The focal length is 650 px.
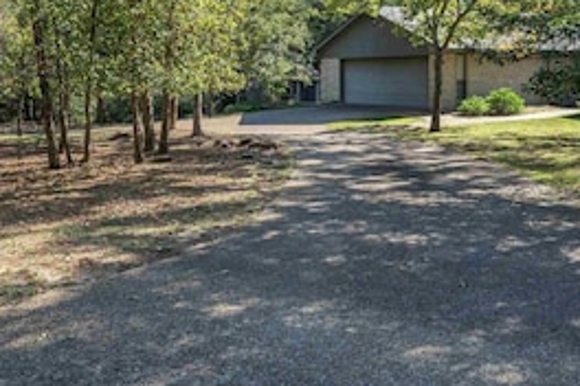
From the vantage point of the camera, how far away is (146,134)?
15.1m

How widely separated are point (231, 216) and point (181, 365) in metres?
4.07

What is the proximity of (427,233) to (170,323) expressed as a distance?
11.4 ft

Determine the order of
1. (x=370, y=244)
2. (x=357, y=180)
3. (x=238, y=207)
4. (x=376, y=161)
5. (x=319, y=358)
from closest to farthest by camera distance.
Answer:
(x=319, y=358)
(x=370, y=244)
(x=238, y=207)
(x=357, y=180)
(x=376, y=161)

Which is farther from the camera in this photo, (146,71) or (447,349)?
(146,71)

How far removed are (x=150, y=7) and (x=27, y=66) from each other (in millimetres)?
5229

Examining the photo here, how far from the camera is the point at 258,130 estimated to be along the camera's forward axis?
21158 millimetres

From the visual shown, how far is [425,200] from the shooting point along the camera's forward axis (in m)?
8.94

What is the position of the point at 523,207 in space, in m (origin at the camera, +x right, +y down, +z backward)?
(2.77, 0.11, -8.56)

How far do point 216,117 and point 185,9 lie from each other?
19432 mm

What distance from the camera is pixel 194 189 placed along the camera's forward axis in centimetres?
988

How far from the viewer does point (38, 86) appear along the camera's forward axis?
40.0 ft

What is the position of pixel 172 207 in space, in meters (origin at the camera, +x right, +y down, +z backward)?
(-1.56, 0.17, -8.51)

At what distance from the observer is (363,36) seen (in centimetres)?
2916

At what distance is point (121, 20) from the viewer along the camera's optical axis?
10.8m

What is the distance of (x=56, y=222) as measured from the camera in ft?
24.9

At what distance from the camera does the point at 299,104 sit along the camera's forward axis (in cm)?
3617

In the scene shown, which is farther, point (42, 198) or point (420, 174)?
point (420, 174)

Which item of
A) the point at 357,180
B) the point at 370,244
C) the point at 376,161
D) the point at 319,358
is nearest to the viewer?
the point at 319,358

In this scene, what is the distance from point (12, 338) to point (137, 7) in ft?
24.9

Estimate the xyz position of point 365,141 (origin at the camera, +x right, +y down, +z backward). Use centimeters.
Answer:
(179, -135, -1656)

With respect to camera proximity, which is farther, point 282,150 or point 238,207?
point 282,150

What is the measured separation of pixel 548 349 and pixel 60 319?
3.12 metres
